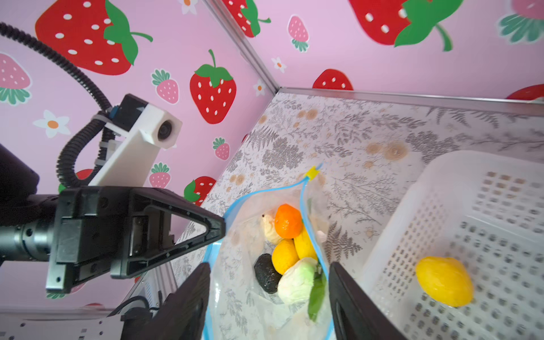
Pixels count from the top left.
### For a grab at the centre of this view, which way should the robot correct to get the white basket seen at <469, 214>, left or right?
right

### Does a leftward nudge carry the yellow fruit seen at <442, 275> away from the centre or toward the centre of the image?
toward the centre

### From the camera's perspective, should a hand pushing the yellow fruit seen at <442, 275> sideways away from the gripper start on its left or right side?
left

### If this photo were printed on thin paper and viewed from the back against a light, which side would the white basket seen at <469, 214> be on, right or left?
left

